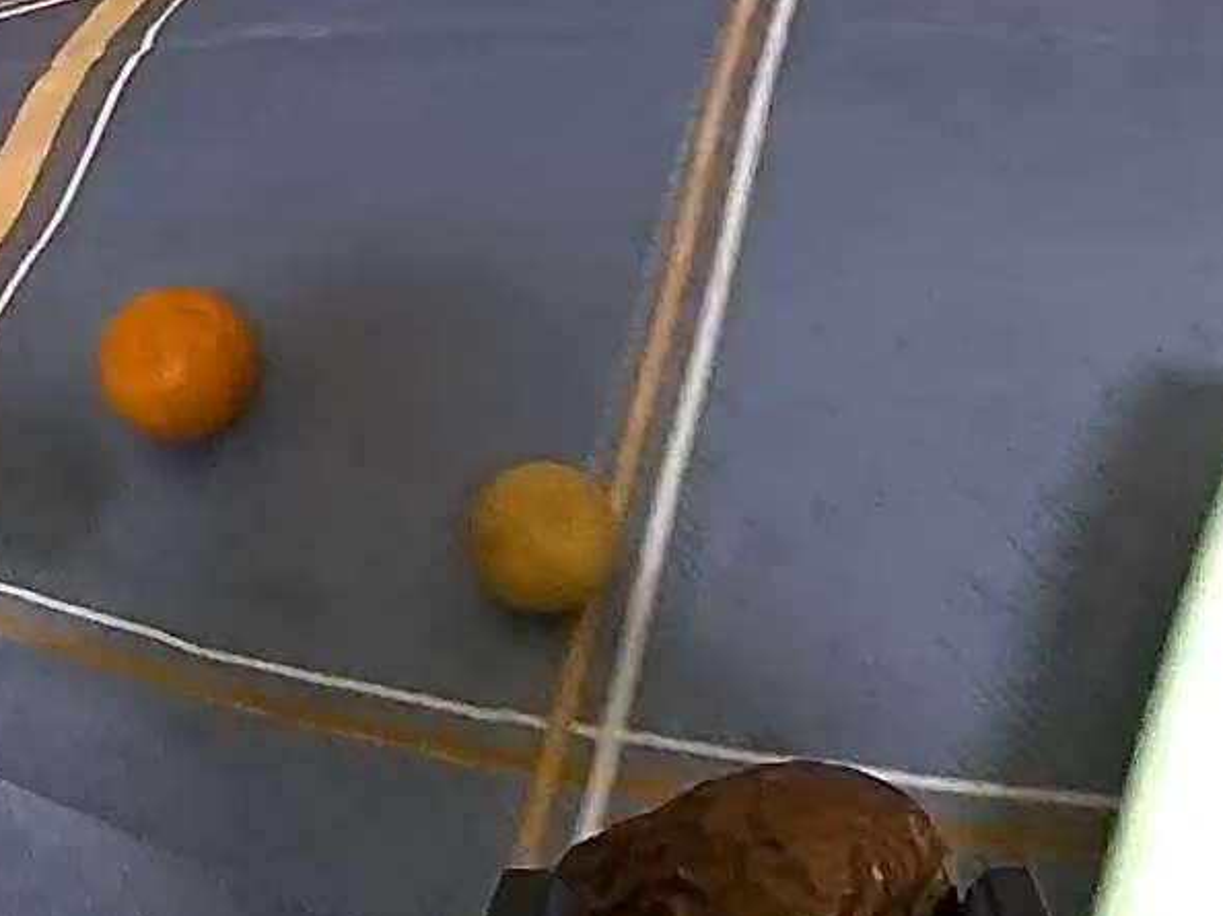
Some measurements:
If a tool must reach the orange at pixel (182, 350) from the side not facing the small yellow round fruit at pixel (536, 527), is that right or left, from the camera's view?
left
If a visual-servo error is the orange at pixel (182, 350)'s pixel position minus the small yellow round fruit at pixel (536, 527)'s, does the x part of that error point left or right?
left
